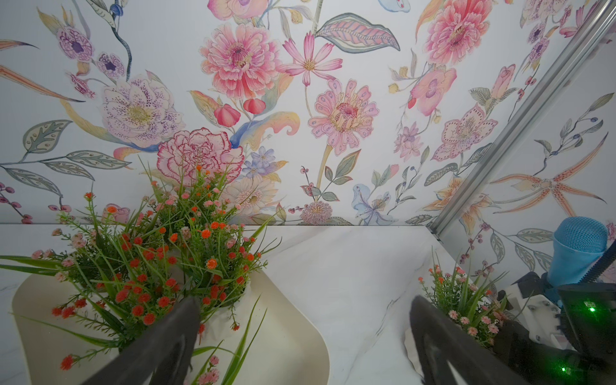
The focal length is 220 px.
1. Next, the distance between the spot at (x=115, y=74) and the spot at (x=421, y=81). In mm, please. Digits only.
540
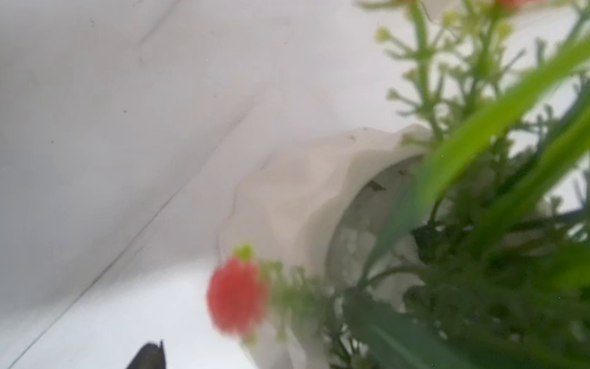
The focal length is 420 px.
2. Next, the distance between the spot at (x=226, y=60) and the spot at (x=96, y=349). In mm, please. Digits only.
112
